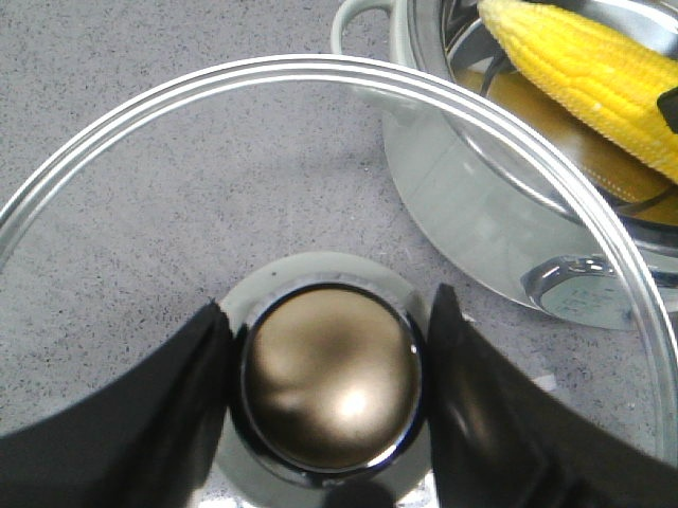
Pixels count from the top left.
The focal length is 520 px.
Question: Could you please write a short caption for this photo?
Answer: Gripper holding a lid by its knob

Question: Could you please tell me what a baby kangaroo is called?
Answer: A joey

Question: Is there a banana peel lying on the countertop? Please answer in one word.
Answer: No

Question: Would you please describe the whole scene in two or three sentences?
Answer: A gripper with dark fingers holds a clear lid by its round knob above a grey speckled surface. At the upper right is a shiny metal pot with handles, and a yellow ear of corn rests in it.

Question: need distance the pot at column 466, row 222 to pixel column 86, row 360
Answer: Straight line: 24.5 centimetres.

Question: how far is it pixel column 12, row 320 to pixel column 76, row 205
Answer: About 8.4 centimetres apart.

